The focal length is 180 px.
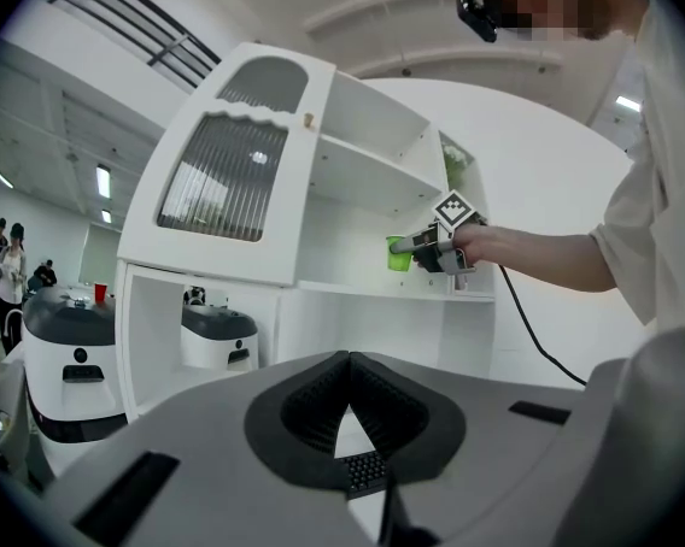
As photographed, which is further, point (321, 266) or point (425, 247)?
point (321, 266)

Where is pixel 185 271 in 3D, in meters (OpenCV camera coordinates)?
(-0.238, 0.000, 0.227)

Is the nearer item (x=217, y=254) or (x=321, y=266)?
(x=217, y=254)

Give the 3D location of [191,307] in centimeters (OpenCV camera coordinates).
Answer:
(-90.6, 21.8, 91.1)

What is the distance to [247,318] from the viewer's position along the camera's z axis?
111.8cm

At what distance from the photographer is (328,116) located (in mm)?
543

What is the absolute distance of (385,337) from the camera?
0.926 m

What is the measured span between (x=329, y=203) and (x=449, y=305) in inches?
26.17

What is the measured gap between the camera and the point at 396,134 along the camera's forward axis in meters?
0.599

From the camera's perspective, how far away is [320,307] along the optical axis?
1.139 m

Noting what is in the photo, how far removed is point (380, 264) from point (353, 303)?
450mm

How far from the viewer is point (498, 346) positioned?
645 millimetres

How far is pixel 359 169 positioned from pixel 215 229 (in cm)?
36.8

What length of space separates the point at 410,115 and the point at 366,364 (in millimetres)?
776

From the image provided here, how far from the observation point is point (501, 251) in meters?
0.259

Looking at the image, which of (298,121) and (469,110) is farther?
(469,110)

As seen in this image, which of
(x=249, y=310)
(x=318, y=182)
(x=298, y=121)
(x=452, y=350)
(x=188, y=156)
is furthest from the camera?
(x=249, y=310)

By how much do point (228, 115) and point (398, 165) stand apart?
0.407 meters

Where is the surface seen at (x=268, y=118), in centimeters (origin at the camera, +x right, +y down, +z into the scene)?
(-15.0, -30.6, 27.7)

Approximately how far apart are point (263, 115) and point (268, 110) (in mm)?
18

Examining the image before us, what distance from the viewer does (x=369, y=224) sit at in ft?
2.127

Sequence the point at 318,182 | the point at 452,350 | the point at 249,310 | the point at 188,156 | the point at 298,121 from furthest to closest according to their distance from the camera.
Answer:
the point at 249,310, the point at 452,350, the point at 318,182, the point at 298,121, the point at 188,156

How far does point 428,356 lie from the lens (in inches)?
31.03
